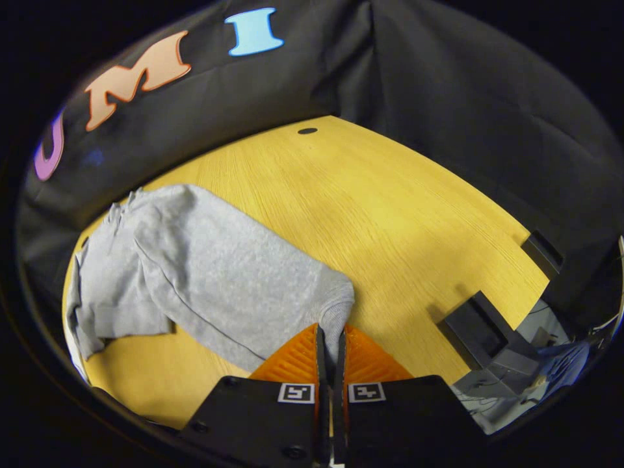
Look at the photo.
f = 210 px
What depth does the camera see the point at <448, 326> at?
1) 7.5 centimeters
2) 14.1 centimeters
2

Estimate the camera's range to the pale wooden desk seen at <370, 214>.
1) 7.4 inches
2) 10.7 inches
2

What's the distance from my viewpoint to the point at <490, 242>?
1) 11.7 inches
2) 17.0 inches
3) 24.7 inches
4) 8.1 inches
4

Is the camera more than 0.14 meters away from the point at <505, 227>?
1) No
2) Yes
2

